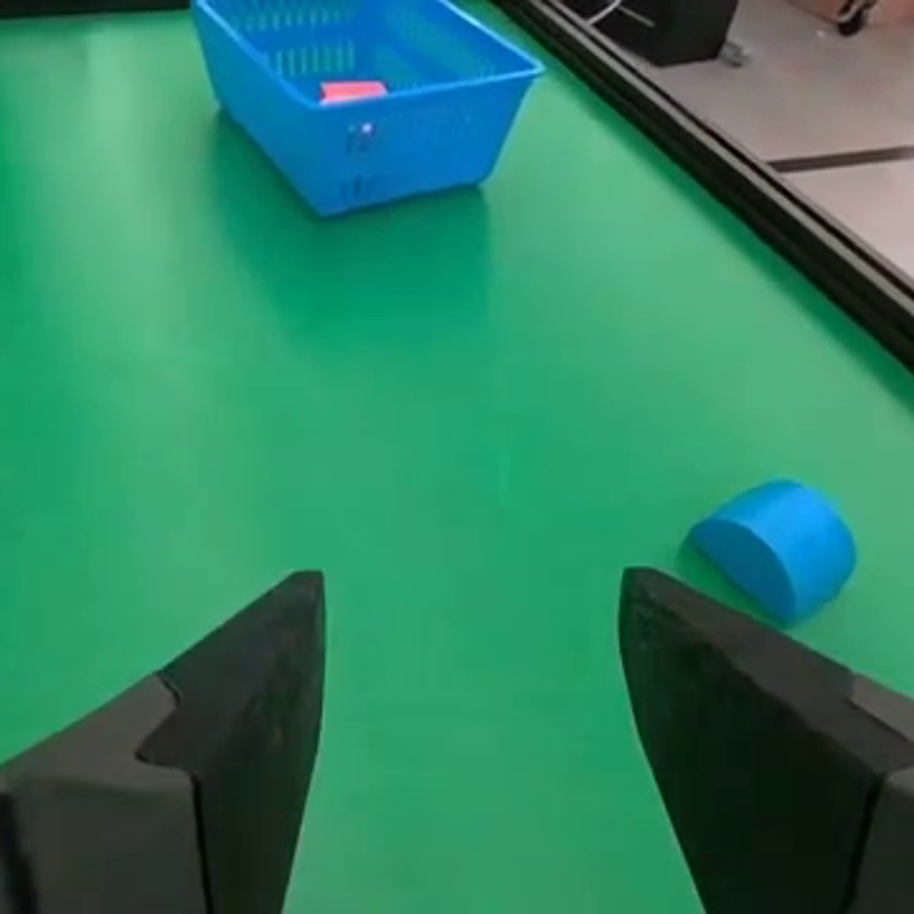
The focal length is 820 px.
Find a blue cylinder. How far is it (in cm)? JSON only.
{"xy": [773, 544], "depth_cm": 22.6}
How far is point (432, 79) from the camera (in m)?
0.417
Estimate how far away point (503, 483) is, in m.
0.261
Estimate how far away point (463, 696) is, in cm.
20.9
